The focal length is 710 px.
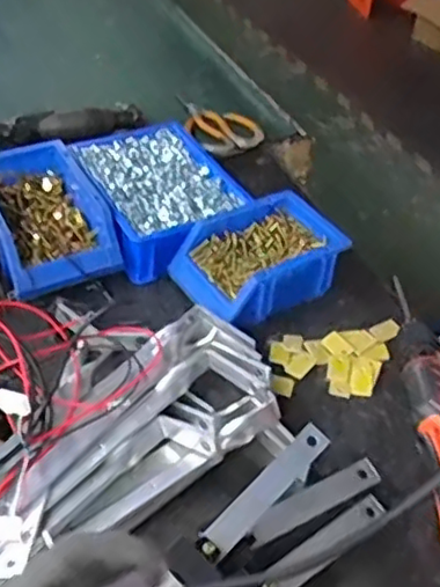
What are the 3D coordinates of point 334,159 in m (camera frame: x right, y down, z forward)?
(0.374, -0.441, 2.334)

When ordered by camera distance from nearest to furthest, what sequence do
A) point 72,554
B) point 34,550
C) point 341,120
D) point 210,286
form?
1. point 72,554
2. point 34,550
3. point 210,286
4. point 341,120

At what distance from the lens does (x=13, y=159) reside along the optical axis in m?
0.78

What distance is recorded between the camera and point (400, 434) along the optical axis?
61.3cm

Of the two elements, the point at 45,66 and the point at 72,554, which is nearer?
the point at 72,554

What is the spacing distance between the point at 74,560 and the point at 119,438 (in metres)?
0.26

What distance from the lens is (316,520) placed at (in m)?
0.54

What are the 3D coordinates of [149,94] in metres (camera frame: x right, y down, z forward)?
(-0.105, -0.298, 1.051)

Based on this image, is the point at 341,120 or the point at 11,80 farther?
the point at 341,120

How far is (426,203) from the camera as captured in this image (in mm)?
2238

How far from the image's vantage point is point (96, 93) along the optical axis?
105.6 cm

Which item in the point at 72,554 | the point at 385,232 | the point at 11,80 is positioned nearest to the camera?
the point at 72,554

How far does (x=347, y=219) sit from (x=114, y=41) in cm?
125.2

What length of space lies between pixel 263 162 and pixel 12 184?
0.34 m

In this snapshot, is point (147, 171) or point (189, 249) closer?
point (189, 249)

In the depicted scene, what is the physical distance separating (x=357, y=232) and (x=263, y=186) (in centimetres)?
134.8

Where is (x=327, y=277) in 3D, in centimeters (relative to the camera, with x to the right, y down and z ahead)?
(10.6, -1.6, 70.8)

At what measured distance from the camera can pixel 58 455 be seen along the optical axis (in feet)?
1.80

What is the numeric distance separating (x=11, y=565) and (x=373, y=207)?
192.3 cm

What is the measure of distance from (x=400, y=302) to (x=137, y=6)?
82.5 cm

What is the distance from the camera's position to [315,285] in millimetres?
717

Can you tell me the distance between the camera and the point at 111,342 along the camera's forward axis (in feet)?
2.15

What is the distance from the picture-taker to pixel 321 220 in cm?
73.5
